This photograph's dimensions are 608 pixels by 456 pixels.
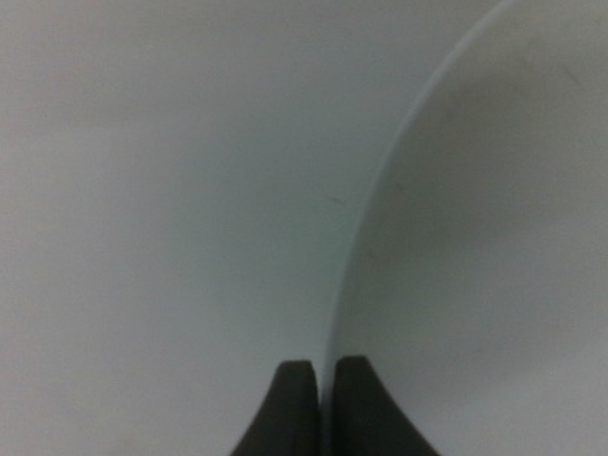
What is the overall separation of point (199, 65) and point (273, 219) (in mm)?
59

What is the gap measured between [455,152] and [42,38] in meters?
0.157

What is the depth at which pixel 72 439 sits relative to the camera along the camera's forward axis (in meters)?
0.204

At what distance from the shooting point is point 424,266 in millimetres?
133

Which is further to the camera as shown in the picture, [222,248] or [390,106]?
[390,106]

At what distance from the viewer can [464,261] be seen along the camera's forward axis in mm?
135

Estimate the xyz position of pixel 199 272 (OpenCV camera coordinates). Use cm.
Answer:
(-3.3, 1.4, 22.3)

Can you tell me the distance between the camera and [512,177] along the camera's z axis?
0.445 ft

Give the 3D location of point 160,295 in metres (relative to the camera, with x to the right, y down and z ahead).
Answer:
(-0.045, 0.021, 0.219)

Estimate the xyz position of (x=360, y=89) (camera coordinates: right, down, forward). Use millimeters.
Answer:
(20, -50, 252)

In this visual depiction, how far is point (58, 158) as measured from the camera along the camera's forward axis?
222 millimetres

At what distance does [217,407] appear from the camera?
0.703ft

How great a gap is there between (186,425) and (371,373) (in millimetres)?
117

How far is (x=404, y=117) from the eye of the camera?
253 millimetres

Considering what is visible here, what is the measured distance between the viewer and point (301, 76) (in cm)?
24.8

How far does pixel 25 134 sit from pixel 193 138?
0.051m

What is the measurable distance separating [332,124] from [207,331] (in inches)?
3.29

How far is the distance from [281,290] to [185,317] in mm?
32

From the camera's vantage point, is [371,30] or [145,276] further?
[371,30]

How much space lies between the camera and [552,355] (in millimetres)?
141

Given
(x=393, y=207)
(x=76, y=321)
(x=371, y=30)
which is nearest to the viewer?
(x=393, y=207)

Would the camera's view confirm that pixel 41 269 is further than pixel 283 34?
No

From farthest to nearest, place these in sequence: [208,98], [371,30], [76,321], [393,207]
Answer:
[371,30]
[208,98]
[76,321]
[393,207]
